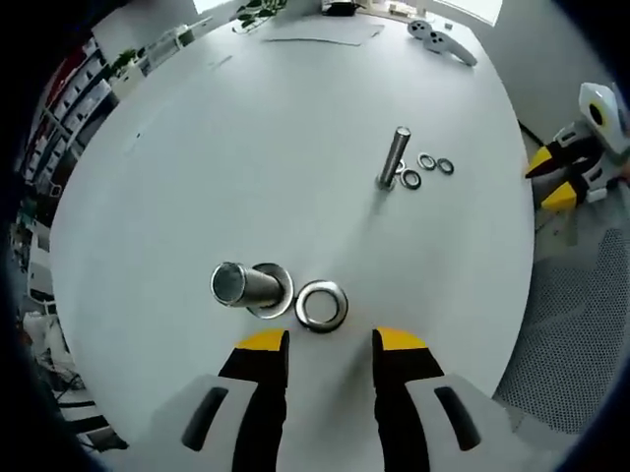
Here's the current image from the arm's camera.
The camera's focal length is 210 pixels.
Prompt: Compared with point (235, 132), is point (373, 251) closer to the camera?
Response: Yes.

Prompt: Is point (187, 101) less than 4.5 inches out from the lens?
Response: No.

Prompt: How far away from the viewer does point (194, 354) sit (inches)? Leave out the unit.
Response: 5.0

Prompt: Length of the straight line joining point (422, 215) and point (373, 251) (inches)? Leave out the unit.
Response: 2.1

